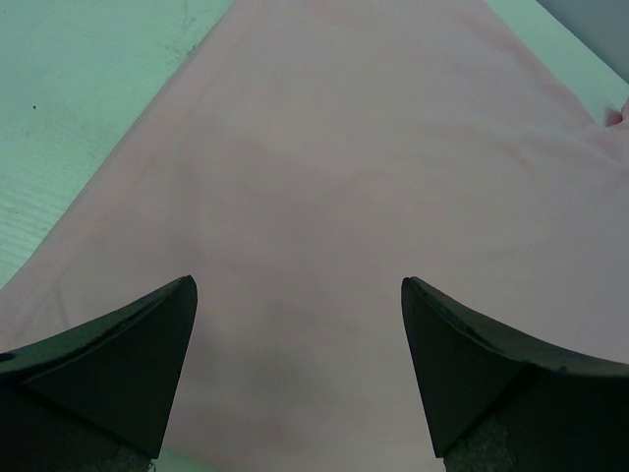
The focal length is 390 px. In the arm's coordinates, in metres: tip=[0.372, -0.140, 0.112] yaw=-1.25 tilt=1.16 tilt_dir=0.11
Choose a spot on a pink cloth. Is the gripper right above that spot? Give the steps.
Pink cloth: at (341, 147)
Where the gripper would land: (237, 300)
Error right in the picture: about 0.068 m
Error up in the picture: about 0.112 m
Picture right, in the arm's axes = (cos(yaw), sin(yaw)) = (cos(-1.25), sin(-1.25)) = (0.315, -0.949)
Picture up, in the arm's axes = (-sin(yaw), cos(yaw)) = (0.949, 0.315)
Move = error right * picture right + error up * picture up = 0.068 * (0.315, -0.949) + 0.112 * (0.949, 0.315) = (0.128, -0.029) m
Goal = tip + move = (0.372, -0.140) + (0.128, -0.029) = (0.500, -0.169) m
Length of the move = sqrt(0.128^2 + (-0.029)^2) = 0.131 m
Lined up (within 0.02 m)? 0.131 >= 0.02, so no
